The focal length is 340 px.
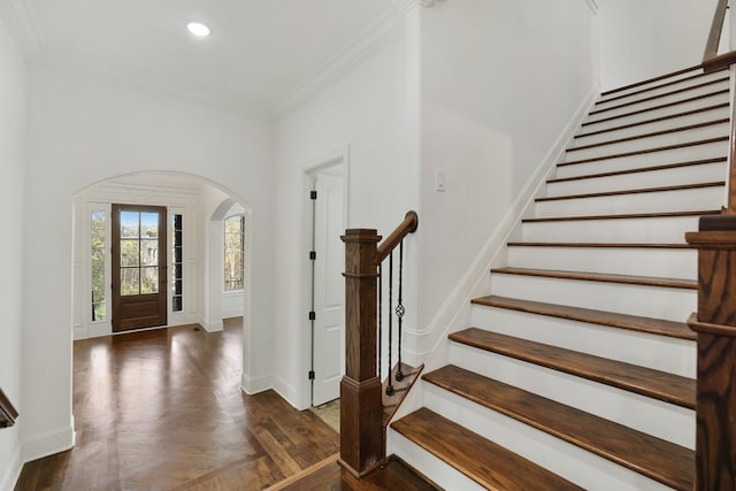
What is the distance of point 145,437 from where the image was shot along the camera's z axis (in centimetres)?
284

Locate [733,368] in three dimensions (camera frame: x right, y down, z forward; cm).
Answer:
(74, 25, 69)

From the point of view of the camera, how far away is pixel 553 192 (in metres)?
2.92

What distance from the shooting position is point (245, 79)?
3016mm

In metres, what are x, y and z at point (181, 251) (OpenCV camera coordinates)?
(-3.69, 0.11, 6.73)

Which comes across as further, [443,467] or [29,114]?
[29,114]

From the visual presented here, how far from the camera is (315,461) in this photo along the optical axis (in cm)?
256

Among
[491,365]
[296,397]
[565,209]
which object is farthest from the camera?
[296,397]

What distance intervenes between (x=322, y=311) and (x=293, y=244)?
0.73m

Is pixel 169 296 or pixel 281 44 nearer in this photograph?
pixel 281 44

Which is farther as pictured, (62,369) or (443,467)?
(62,369)

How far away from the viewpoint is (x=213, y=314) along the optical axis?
6328mm

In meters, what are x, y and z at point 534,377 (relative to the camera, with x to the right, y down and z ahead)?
(0.80, 0.63, 1.64)

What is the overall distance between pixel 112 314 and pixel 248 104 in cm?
494

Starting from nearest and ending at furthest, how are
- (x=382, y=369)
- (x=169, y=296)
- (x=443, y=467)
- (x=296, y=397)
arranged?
1. (x=443, y=467)
2. (x=382, y=369)
3. (x=296, y=397)
4. (x=169, y=296)

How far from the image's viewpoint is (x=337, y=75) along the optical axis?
9.13 feet

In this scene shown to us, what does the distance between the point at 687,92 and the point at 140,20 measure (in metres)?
4.59

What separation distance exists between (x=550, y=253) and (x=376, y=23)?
1.94 metres

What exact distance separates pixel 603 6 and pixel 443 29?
4847mm

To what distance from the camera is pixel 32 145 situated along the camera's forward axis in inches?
101

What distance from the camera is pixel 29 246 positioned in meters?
2.53

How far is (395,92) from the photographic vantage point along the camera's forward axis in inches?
89.1

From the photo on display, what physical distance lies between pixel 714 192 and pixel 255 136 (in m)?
3.81
